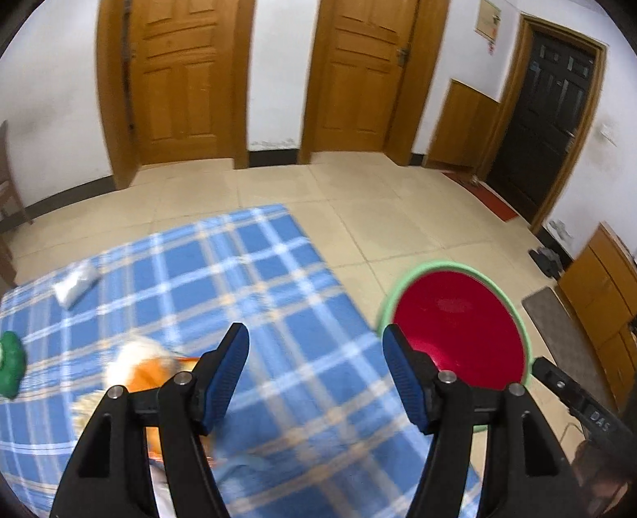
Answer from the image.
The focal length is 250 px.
[request] Tell me the distance from the camera to pixel (252, 103). A rough figure will do.
[reply] Pixel (252, 103) appears at a camera distance of 130 centimetres.
[request] I need the actual distance from pixel (252, 103) to pixel (250, 356), not the on-screen one. A rough figure will do.
[reply] Pixel (250, 356) lies at a distance from pixel (252, 103) of about 154 centimetres.
[request] need distance pixel (216, 439) to pixel (303, 431)
A rough figure will do.
[reply] The segment joining pixel (216, 439) and pixel (303, 431) has a length of 7 centimetres.
[request] How far is pixel (250, 356) from me, looking through this camera? A rough figure will do.
[reply] In camera coordinates, pixel (250, 356) has a depth of 21 centimetres.
